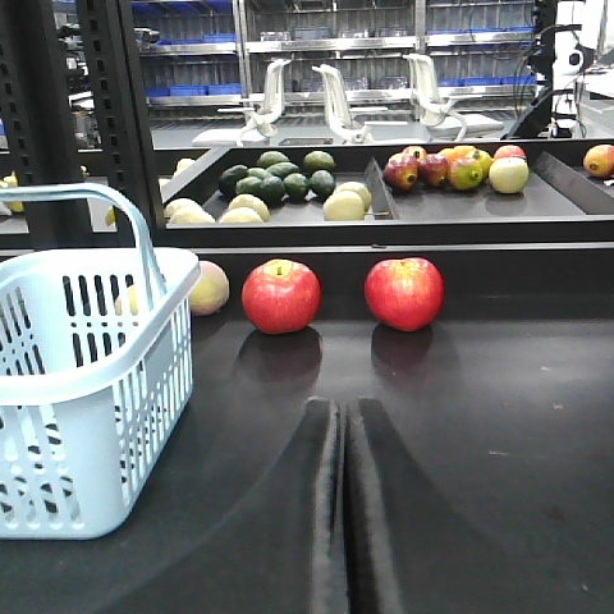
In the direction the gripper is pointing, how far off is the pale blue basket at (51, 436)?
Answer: ~27.2 centimetres.
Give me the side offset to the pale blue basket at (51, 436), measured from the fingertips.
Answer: Left: 19.4 centimetres.
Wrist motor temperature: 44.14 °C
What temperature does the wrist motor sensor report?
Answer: The wrist motor sensor reports 44.14 °C.
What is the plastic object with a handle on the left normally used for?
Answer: Carrying or holding items
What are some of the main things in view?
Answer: Basket, red apples, other fruit, avocados, display bins, white chairs, shelves
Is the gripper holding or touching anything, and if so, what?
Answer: The gripper isn't holding anything.
